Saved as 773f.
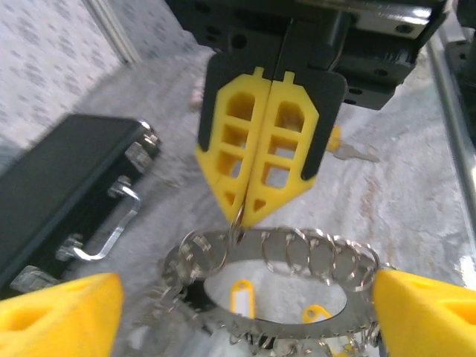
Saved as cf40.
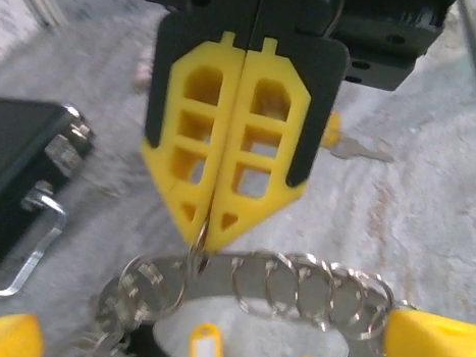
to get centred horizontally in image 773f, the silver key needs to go left.
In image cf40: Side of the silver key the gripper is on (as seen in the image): left
